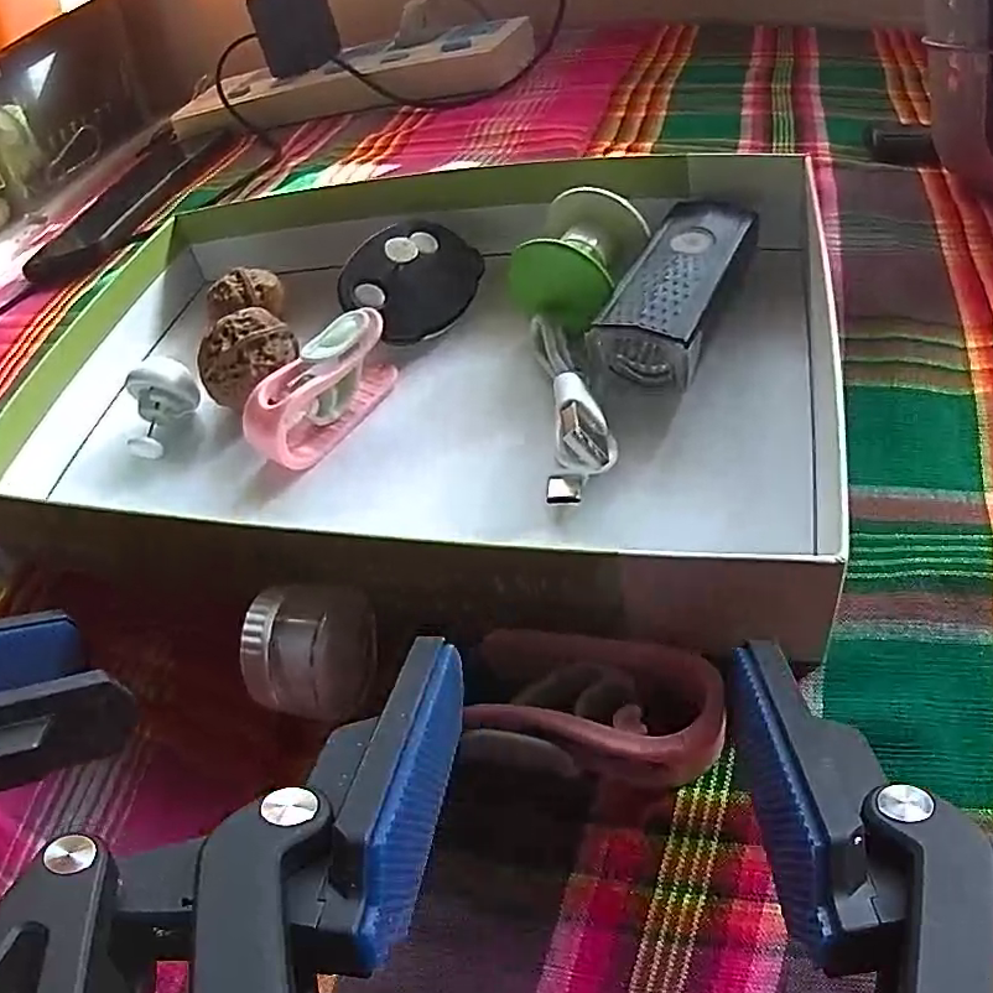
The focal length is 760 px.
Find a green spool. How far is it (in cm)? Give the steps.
Position in the image: (596, 232)
Edges: (531, 316), (619, 194)
Size in the image = √((619 - 531)² + (316 - 194)²) = 150 px
Real size ≈ 4.4 cm
Distance = focal length × real size / size in the image = 760 × 4.4 / 150 = 22.3 cm
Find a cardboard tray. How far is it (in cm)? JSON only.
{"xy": [424, 511], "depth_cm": 18.3}
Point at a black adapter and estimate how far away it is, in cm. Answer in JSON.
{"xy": [294, 20], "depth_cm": 40.1}
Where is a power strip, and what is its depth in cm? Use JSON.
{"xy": [472, 58], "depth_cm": 38.2}
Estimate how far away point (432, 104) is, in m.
0.384
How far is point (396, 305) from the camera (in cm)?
22.1
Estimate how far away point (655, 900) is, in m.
0.116
